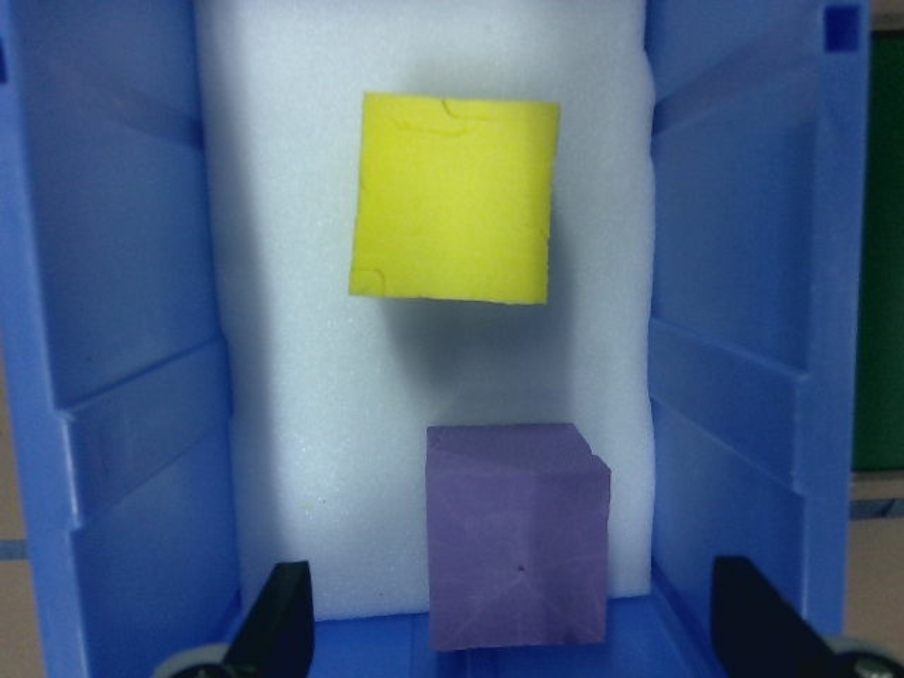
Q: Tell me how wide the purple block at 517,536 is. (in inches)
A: 2.3 in
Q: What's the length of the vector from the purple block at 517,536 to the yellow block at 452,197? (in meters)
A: 0.108 m
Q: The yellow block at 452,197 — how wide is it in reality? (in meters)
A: 0.057 m
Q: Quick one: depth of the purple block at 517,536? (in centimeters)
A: 20.8 cm
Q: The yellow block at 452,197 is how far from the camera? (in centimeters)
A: 19.3 cm
